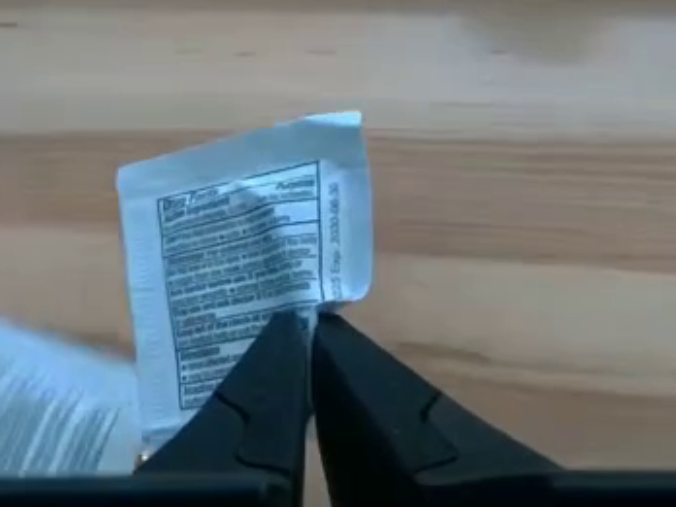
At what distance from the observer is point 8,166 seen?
0.164 meters

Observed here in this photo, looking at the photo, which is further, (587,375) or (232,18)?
(232,18)

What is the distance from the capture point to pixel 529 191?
16.2cm

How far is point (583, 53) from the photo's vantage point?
0.568 ft

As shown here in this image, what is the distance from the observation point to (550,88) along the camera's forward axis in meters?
0.170

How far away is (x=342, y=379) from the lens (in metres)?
0.080

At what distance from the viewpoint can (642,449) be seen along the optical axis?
14.4 cm

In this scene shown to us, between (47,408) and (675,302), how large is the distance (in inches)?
5.80

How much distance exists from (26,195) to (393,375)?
0.412 feet

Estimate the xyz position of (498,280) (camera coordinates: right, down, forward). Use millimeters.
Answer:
(37, 6, 155)

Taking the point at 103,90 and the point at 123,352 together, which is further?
the point at 103,90

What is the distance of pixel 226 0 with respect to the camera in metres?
0.179

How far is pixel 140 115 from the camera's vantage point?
169 mm

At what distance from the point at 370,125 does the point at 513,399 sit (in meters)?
0.076

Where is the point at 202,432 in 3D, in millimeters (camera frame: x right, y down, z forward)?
(-14, 19, 65)

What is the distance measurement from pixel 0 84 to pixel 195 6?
6.2 centimetres

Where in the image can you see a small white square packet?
(247, 253)

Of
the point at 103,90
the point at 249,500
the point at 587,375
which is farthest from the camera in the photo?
the point at 103,90
